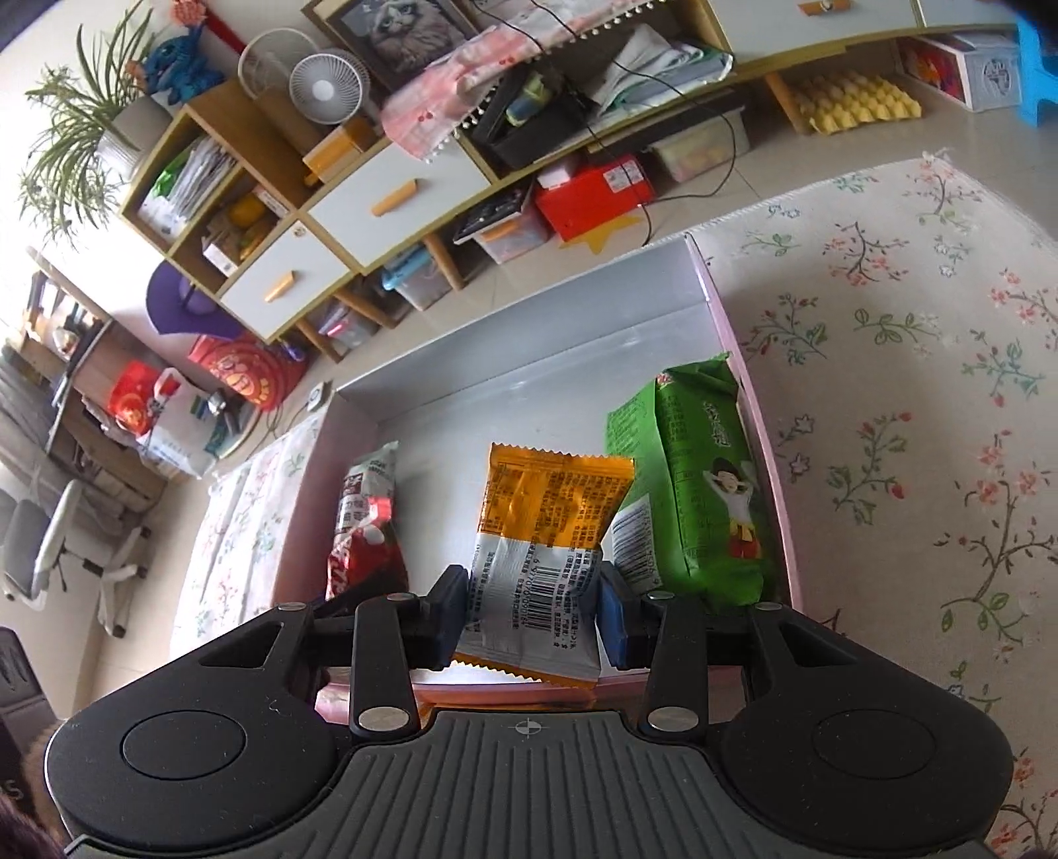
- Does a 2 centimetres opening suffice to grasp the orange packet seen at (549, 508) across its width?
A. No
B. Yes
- A
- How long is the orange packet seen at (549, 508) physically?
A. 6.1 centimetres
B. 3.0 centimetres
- A
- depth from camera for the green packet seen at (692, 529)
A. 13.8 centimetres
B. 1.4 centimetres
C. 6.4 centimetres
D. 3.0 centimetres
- A
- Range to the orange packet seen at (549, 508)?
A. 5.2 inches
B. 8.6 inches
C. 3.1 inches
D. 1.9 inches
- A
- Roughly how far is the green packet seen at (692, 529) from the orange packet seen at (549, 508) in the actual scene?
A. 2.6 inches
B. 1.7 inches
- B
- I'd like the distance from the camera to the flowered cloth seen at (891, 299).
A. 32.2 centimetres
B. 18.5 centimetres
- B
